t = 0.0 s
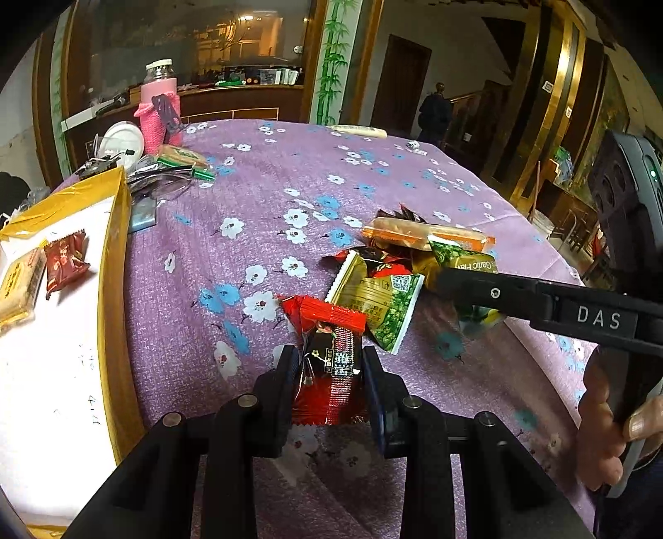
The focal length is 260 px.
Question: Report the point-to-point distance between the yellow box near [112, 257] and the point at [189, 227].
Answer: 9.2cm.

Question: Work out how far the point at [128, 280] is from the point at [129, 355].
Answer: 7.1cm.

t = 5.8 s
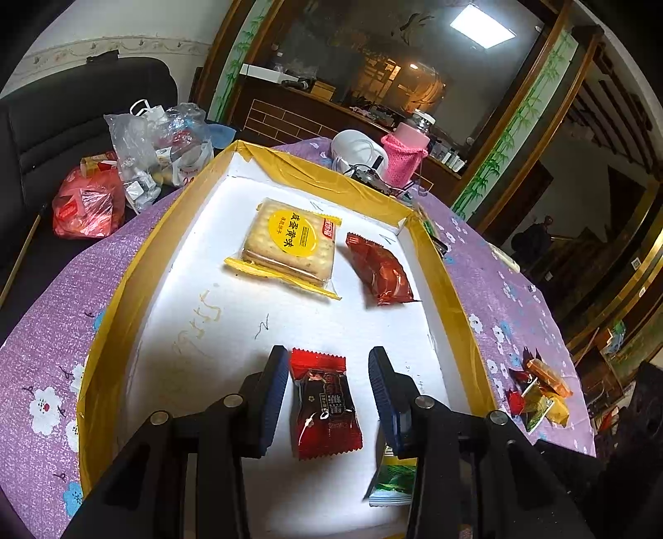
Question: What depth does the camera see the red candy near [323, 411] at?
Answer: 12.0cm.

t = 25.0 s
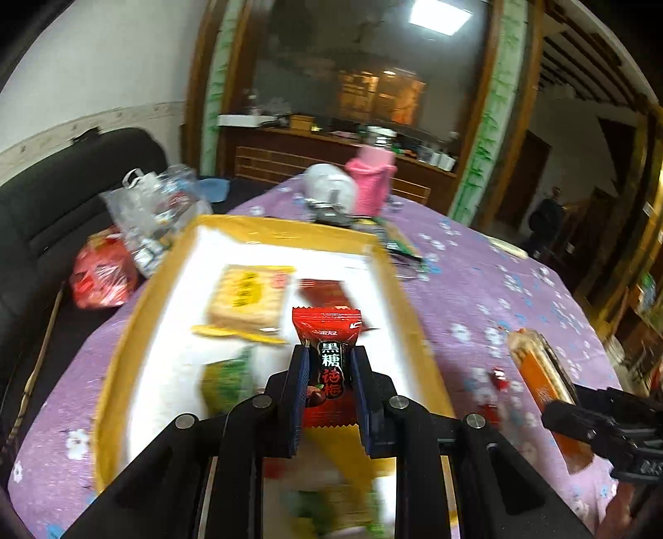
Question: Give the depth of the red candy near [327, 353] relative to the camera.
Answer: 11.8cm.

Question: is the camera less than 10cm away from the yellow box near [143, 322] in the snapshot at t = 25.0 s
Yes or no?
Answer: No.

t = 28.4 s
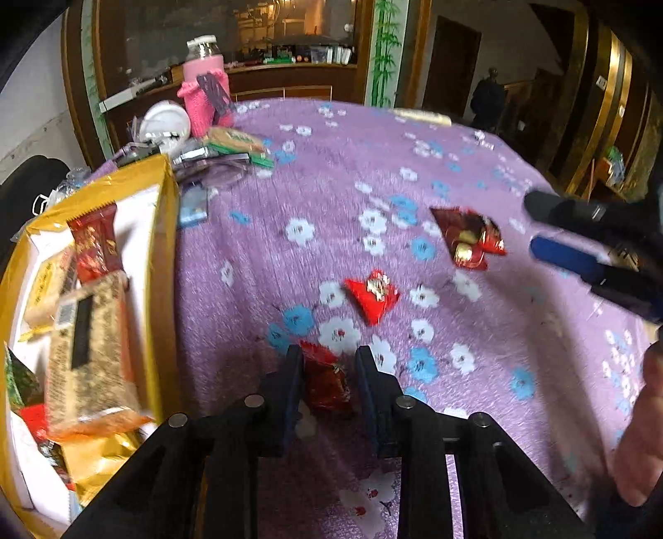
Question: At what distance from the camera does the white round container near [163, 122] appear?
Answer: 25.8cm.

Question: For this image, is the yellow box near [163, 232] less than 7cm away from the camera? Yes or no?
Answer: No.

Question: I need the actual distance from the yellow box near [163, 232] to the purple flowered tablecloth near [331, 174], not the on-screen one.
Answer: 18.3cm.

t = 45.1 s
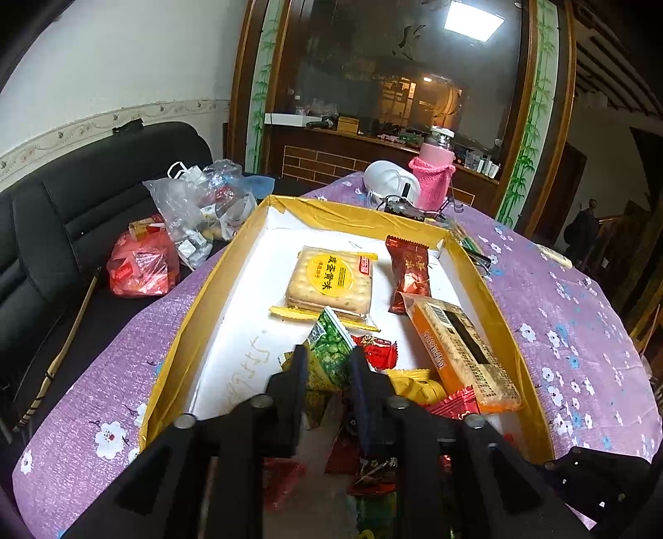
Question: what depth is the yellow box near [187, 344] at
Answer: 12.8cm.

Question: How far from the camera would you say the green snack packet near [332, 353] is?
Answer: 13.1cm.

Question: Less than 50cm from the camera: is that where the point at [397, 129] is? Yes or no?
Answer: No.

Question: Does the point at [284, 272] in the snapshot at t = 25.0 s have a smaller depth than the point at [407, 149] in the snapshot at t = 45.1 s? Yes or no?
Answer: Yes.

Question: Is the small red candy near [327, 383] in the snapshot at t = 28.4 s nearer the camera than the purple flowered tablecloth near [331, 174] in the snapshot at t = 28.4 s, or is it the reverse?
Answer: The small red candy.

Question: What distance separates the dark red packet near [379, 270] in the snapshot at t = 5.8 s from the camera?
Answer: 20.5cm.

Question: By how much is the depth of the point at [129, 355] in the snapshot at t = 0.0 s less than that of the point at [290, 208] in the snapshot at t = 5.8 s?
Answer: 9.5cm.

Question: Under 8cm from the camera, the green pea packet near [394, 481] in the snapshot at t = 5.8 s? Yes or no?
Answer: No.

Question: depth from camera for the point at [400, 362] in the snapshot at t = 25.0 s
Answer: 22.4cm.

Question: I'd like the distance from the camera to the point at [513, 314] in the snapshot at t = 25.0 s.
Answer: 34.6cm.

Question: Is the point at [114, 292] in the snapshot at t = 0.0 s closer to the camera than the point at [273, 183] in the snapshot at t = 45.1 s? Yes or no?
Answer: Yes.

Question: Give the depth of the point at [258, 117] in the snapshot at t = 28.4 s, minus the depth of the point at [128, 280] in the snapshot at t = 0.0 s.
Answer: 22.4cm.

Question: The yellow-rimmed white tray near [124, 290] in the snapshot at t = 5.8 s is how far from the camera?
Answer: 8.7cm.

